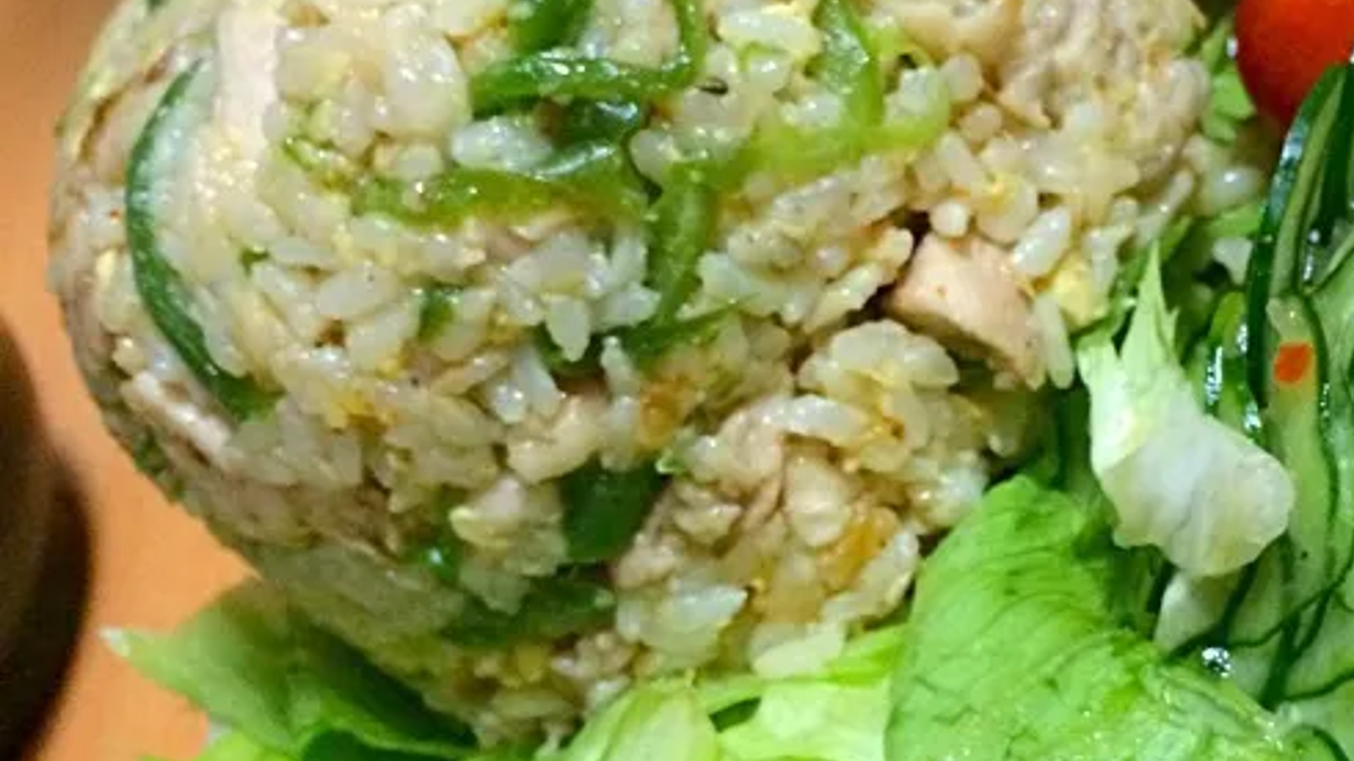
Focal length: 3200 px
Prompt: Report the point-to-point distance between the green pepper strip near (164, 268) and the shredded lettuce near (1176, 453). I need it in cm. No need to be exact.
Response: Approximately 10 cm.

